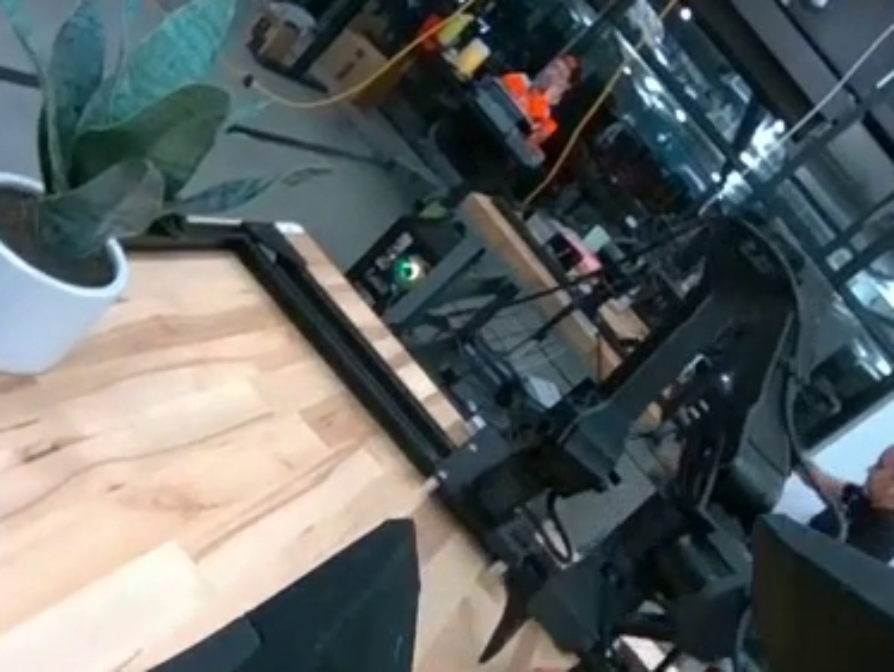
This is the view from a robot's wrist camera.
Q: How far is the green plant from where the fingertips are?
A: 36.9 cm
